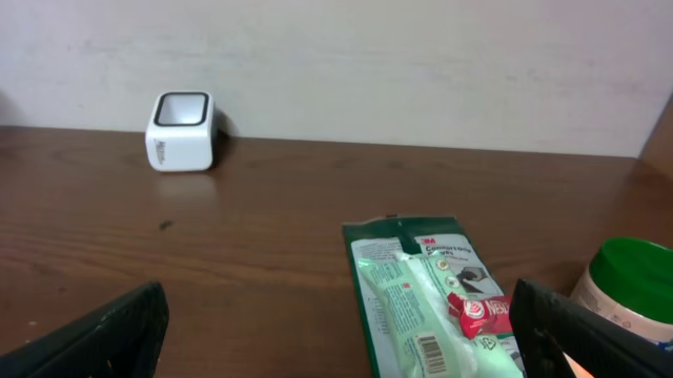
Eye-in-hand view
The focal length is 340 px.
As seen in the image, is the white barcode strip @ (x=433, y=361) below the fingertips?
Yes.
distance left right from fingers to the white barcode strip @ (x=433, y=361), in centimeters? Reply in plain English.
Relative to the jaws, the side-to-side position of the white barcode strip @ (x=433, y=361) is 6.7 centimeters right.
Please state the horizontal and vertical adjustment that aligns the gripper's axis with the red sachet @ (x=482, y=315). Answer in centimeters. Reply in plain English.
The sideways and vertical offset from the gripper's axis to the red sachet @ (x=482, y=315) is 10.2 centimeters right and 10.7 centimeters down.
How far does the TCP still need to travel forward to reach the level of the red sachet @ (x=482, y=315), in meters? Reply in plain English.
Counting only the direction the gripper points, the red sachet @ (x=482, y=315) is ahead of the jaw tips by 0.105 meters.
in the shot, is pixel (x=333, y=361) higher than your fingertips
No.
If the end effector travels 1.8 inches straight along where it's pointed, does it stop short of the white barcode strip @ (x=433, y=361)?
Yes
